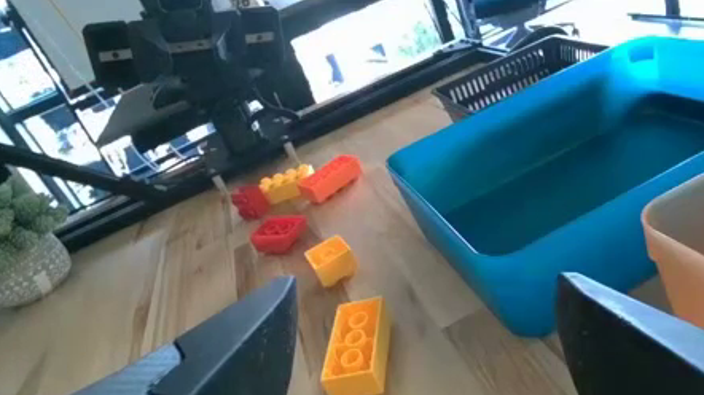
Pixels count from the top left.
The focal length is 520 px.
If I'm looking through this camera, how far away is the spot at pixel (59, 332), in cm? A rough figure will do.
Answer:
53 cm
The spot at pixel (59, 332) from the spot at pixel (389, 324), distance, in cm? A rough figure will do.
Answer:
37 cm
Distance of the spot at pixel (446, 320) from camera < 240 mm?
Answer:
no
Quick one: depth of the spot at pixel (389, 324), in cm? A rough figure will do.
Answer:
35 cm
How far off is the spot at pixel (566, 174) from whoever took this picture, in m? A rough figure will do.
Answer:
0.42 m
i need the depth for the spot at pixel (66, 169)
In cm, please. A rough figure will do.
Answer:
69 cm
